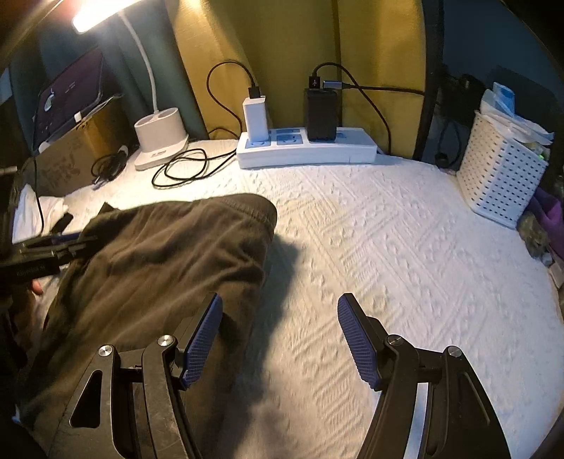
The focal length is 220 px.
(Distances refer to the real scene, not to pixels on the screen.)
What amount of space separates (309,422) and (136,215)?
23.6 centimetres

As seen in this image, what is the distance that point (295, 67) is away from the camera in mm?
220

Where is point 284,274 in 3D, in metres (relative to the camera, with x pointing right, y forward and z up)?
(0.003, 0.170, -0.027)

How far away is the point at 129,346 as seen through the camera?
11.4cm

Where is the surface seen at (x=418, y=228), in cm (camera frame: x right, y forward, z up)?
(13.8, 18.6, 1.2)

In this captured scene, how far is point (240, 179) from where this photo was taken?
25.9 cm

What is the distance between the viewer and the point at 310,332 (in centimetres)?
13.9

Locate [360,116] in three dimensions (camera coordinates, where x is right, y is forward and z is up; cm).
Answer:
(11.4, 25.7, 17.7)

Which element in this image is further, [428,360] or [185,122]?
[185,122]

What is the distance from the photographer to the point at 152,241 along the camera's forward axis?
0.172 m

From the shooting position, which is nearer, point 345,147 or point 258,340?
point 258,340

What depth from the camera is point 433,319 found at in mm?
129

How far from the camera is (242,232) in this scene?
14.9 cm

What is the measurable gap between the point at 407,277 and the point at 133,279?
23.1cm

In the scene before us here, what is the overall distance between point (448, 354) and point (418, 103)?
280mm

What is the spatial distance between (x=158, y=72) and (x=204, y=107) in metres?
0.113

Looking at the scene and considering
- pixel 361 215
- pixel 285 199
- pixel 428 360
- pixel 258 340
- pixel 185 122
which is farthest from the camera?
pixel 185 122

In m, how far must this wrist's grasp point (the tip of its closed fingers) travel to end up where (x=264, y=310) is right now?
0.029

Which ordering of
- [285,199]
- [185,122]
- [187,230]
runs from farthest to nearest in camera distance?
1. [185,122]
2. [285,199]
3. [187,230]

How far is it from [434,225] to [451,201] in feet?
0.212

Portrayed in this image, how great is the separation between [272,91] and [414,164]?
228 mm

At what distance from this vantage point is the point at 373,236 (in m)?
0.186

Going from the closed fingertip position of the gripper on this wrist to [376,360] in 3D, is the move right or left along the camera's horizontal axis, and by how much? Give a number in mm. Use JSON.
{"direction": "right", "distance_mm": 33}

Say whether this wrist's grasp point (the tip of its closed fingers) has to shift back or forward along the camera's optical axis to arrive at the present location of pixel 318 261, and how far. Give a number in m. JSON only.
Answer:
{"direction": "forward", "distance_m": 0.046}

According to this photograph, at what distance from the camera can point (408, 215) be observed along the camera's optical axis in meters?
0.199

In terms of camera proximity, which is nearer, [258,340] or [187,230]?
[258,340]

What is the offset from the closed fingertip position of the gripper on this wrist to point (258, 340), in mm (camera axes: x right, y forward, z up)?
(-16, 8, -32)
